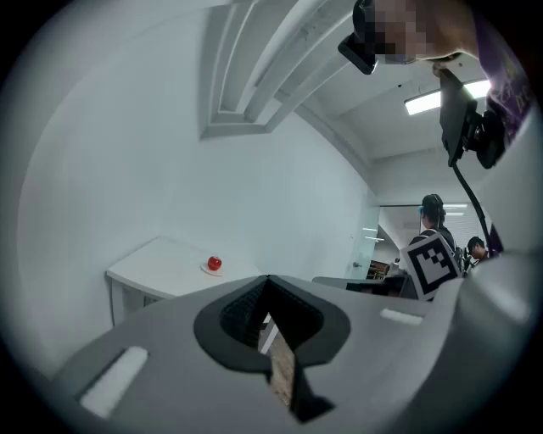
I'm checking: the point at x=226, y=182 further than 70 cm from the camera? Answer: Yes
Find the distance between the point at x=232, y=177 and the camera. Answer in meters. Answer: 1.002 m from the camera.
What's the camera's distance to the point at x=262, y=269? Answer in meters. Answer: That's 1.119 m.
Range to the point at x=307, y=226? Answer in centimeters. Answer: 134.9 cm or so.
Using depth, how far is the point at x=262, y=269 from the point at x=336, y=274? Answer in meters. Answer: Around 1.157 m, point to point.
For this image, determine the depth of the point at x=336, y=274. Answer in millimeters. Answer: The depth is 1606 mm.
